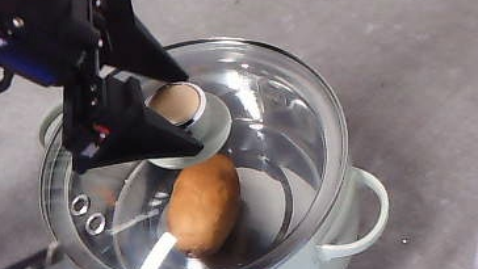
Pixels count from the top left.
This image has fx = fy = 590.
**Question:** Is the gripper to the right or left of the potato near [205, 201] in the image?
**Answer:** right

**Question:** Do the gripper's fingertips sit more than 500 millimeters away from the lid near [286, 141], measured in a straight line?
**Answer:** nope

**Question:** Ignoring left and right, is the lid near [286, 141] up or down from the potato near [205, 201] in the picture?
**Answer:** up

